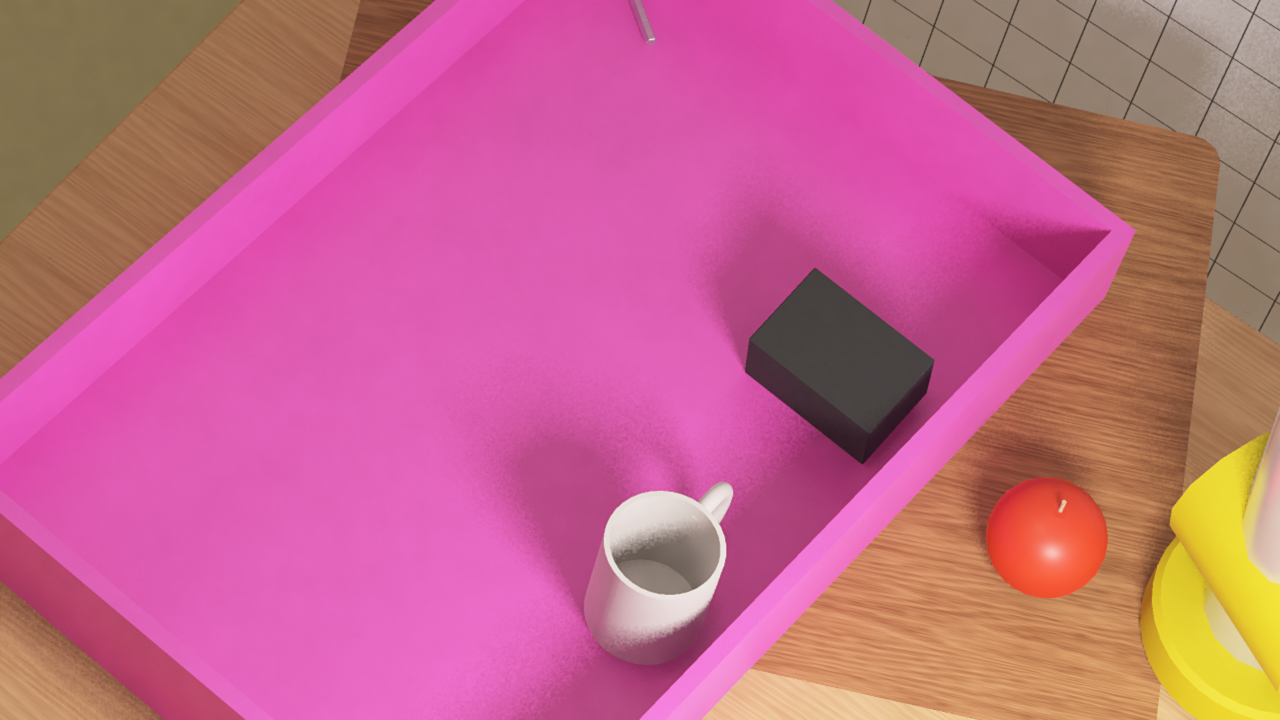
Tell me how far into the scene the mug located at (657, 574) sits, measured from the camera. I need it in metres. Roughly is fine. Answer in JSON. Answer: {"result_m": 2.4}
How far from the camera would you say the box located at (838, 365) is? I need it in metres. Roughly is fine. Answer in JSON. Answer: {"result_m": 2.4}
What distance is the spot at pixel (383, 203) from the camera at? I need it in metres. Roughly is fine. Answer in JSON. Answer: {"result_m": 2.5}
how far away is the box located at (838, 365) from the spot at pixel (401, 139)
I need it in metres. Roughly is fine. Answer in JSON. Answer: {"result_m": 0.3}
